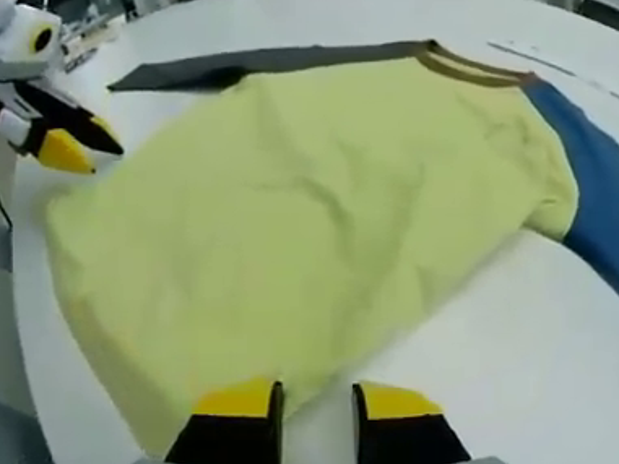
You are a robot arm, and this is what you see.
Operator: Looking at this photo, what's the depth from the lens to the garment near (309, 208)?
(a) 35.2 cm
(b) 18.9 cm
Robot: (b) 18.9 cm
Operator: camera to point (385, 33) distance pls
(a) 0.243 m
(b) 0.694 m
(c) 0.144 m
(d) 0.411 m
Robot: (d) 0.411 m
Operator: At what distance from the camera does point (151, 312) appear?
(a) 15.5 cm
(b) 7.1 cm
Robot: (a) 15.5 cm
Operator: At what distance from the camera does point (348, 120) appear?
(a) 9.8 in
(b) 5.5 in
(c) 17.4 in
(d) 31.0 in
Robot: (a) 9.8 in
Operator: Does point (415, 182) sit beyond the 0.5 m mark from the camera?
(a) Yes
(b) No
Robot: (b) No
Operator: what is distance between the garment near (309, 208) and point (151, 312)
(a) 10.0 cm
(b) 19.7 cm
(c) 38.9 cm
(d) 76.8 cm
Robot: (a) 10.0 cm
